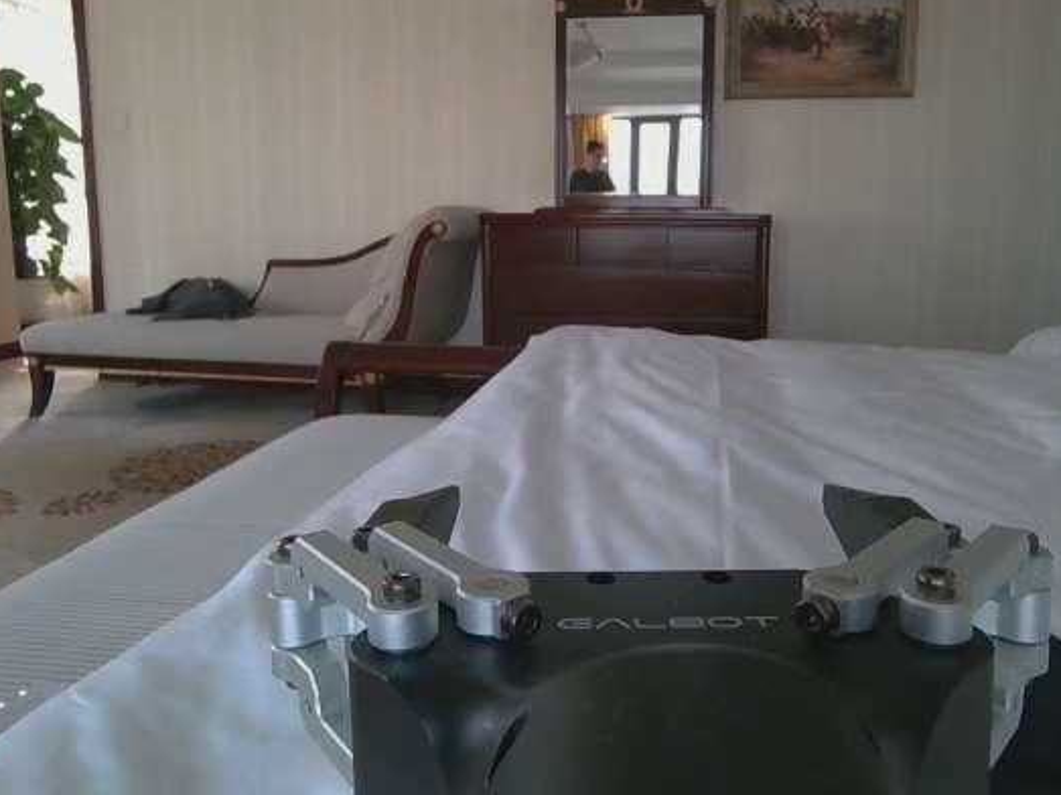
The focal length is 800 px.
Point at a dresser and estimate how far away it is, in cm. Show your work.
Pixel: (562, 266)
Edge pixels: (482, 276), (768, 271)
Apparent span = sqrt((768 - 482)^2 + (276 - 271)^2) = 286 px
Actual span ≈ 113.4 cm
Distance from the camera = focal length * actual span / apparent span = 800 * 113.4 / 286 = 317.2 cm
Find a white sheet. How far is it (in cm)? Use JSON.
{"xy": [621, 449], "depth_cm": 89.2}
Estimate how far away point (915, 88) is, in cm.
337.0
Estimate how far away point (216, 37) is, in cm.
373.0
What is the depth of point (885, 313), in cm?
350.0
